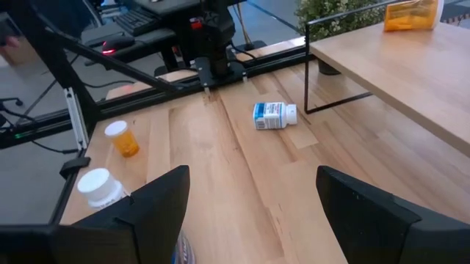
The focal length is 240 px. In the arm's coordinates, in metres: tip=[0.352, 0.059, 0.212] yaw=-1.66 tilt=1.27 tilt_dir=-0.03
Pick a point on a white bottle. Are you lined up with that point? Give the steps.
White bottle: pixel (275, 114)
Spot straight below the gripper: below the picture
Error right in the picture: about 0.034 m
Error up in the picture: about 0.306 m
Picture right, in the arm's axes = (cos(yaw), sin(yaw)) = (cos(-1.66), sin(-1.66)) = (-0.089, -0.996)
Picture up, in the arm's axes = (-sin(yaw), cos(yaw)) = (0.996, -0.089)
Move = error right * picture right + error up * picture up = 0.034 * (-0.089, -0.996) + 0.306 * (0.996, -0.089) = (0.302, -0.061) m
Goal = tip + move = (0.352, 0.059) + (0.302, -0.061) = (0.654, -0.002) m
Length of the move = sqrt(0.302^2 + (-0.061)^2) = 0.308 m
Lined up (within 0.02 m)? 0.308 >= 0.02, so no
